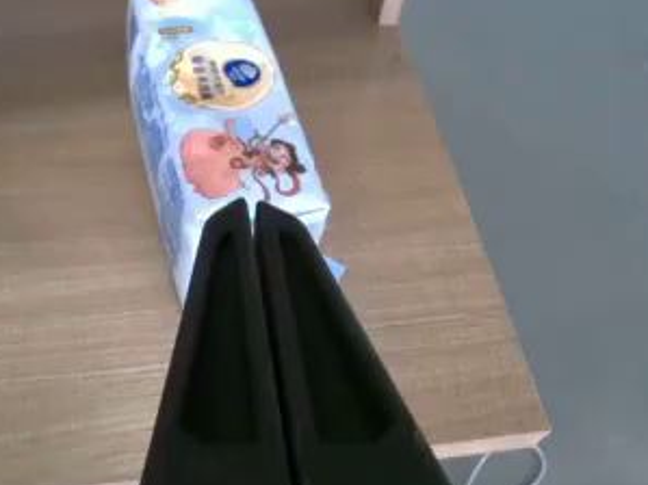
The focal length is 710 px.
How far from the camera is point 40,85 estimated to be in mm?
522

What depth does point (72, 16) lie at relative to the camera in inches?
22.29

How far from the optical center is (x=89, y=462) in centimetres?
37.8

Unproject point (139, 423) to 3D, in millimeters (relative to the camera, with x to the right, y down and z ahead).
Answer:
(-106, 105, 395)

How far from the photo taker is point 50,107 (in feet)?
1.685

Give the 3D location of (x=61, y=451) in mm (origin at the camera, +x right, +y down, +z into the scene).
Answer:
(-147, 118, 377)

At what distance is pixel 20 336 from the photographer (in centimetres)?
40.9

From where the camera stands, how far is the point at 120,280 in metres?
0.444

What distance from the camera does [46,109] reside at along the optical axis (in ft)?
1.679

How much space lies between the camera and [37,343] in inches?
16.08

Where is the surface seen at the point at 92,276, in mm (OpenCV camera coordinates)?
(-150, 22, 441)

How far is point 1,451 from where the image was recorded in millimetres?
370
